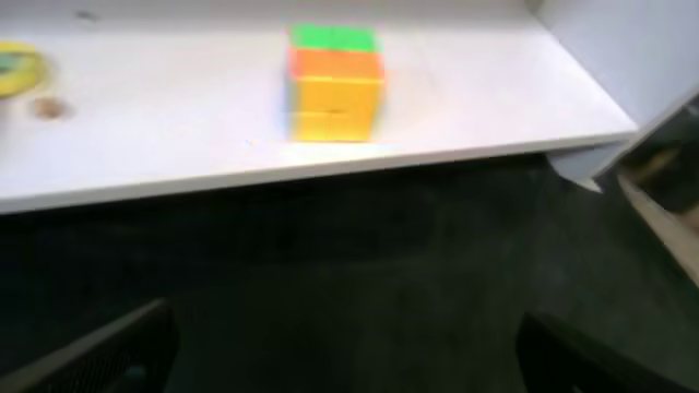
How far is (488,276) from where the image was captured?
0.979 feet

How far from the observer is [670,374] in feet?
0.899

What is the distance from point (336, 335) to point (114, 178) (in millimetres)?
173

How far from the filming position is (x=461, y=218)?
1.072 feet

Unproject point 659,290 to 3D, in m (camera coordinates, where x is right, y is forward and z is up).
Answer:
(0.277, 0.315, -0.081)

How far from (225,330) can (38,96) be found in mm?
184

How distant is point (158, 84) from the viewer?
0.231 m

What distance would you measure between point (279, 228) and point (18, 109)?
0.581ft

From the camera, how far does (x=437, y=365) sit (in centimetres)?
25.4

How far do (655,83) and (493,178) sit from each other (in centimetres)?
14.3

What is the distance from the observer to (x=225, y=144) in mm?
215

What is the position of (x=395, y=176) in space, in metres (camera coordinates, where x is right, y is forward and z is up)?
(0.046, 0.341, 0.023)

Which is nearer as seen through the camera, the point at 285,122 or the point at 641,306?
the point at 285,122

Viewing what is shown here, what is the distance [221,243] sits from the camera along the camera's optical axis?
10.97 inches

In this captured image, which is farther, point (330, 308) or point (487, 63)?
point (487, 63)

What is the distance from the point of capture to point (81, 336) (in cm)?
23.0

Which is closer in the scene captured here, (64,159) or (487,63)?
(64,159)

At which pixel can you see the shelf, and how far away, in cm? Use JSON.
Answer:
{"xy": [165, 131], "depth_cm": 21.2}
